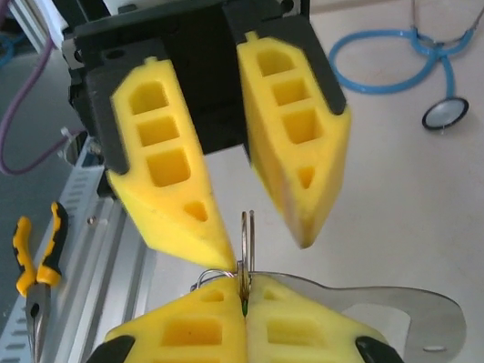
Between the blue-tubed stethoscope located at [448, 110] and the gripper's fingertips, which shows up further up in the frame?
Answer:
the blue-tubed stethoscope located at [448, 110]
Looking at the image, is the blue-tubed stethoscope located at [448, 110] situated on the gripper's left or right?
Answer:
right
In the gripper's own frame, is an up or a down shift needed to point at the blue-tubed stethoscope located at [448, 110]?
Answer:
down
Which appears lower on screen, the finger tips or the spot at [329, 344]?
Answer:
the spot at [329, 344]
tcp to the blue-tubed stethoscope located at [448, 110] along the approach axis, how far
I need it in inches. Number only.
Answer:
11.4
